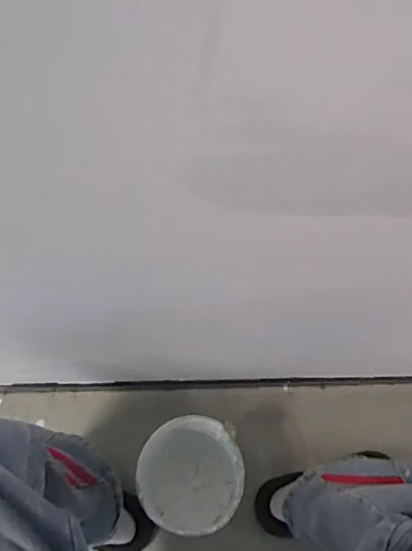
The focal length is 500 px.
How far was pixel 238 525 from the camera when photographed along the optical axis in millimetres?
928

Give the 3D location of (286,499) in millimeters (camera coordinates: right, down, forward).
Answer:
(132, 362, 847)

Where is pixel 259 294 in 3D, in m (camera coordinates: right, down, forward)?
(0.091, 0.030, 0.856)

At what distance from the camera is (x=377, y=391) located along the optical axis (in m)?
1.019

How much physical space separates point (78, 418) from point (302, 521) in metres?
0.458

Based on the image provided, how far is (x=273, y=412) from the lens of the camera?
3.205 ft

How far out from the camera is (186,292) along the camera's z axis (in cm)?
86.3

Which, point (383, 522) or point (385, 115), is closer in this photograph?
point (385, 115)

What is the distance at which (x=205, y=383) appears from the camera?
970 millimetres

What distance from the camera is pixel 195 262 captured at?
32.88 inches

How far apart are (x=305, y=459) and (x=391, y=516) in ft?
1.312

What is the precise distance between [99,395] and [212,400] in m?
0.218

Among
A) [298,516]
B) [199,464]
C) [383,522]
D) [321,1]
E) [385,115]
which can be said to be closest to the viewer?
[321,1]

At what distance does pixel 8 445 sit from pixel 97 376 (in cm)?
35.3

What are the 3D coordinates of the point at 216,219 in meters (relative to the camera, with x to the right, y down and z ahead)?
(0.017, -0.090, 0.795)

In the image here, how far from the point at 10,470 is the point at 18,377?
0.400 metres

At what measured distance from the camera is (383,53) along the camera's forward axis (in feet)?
0.906

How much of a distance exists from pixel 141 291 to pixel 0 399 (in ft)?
1.280

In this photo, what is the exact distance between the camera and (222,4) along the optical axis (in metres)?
0.246

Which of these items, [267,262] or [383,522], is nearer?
[383,522]

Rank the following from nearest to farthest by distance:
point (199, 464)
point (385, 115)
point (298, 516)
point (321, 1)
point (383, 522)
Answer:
point (321, 1) < point (385, 115) < point (383, 522) < point (298, 516) < point (199, 464)

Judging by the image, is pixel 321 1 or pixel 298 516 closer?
pixel 321 1

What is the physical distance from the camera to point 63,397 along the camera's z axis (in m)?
0.997
